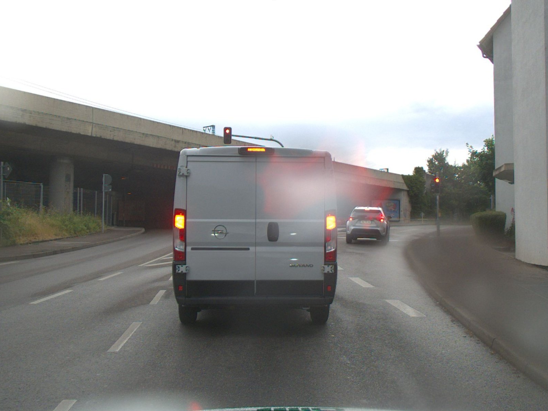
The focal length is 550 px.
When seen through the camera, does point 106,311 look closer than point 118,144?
Yes

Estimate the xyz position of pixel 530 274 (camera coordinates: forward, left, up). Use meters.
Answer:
(11.36, -5.24, -1.36)

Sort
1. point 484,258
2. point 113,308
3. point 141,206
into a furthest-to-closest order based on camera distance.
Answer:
point 141,206, point 484,258, point 113,308

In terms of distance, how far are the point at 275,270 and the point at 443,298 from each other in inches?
152

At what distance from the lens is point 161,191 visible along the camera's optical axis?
67611mm

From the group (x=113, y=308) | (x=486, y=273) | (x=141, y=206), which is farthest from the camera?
(x=141, y=206)

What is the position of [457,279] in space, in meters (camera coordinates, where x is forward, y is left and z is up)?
(11.06, -3.67, -1.41)

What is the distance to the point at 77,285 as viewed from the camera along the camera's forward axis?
1116cm

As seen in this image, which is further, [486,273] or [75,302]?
[486,273]

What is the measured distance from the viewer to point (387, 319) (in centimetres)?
767

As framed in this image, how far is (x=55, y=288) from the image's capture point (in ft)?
34.7

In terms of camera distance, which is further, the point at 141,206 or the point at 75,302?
the point at 141,206

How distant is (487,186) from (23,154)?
3040 cm

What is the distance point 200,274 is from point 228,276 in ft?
1.10

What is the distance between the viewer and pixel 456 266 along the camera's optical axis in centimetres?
1339

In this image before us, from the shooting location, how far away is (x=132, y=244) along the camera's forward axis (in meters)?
23.4

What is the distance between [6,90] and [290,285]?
28.7m

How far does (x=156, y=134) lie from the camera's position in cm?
3867

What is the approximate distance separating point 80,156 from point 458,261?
2896 cm

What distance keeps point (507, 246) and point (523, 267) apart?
7.64m

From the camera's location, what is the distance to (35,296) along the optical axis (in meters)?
9.76

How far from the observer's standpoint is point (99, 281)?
39.1 feet

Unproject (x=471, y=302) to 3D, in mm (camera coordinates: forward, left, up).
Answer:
(8477, -3019, -1420)
